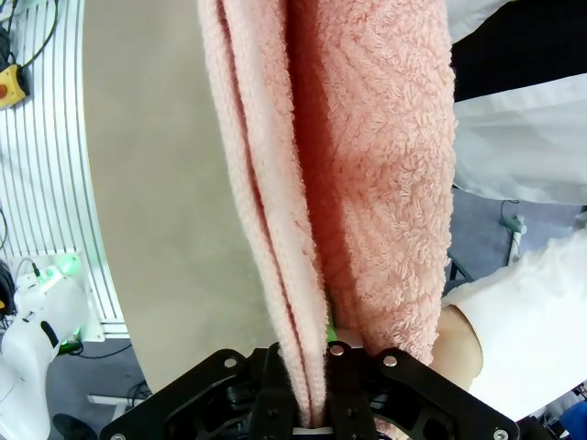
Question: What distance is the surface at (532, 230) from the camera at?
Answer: 1.715 metres

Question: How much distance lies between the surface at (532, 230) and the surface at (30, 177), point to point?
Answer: 2.381 metres

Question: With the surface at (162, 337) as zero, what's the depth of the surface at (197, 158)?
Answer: -0.085 metres

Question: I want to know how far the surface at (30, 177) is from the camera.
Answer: 0.572 metres

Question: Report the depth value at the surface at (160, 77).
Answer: 0.445 metres

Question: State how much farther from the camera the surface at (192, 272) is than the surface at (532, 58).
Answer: 0.244 metres

